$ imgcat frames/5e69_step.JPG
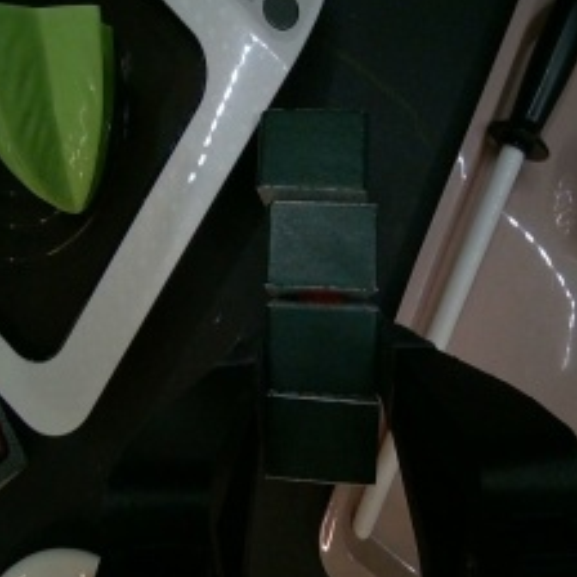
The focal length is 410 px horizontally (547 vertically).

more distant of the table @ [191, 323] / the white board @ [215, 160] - the table
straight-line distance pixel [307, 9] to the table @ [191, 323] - 11.0 cm
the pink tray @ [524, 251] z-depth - 16.8 cm
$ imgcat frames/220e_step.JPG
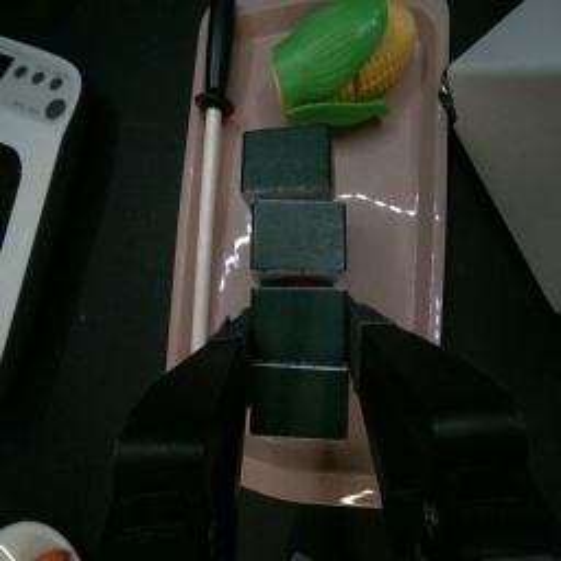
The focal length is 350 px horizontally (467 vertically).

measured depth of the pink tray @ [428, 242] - 18.1 cm
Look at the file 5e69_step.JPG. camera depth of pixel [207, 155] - 14.7 cm
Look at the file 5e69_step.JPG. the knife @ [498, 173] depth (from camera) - 15.8 cm
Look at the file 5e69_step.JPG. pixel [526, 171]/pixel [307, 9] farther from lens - pixel [526, 171]
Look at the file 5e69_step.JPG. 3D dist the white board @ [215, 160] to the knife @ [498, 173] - 11.0 cm
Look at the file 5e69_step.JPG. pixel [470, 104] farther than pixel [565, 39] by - 2.3 cm
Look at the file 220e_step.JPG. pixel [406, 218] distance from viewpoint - 18.8 cm
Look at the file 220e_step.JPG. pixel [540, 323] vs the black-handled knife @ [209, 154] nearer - pixel [540, 323]
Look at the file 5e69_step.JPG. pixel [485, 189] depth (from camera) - 16.1 cm
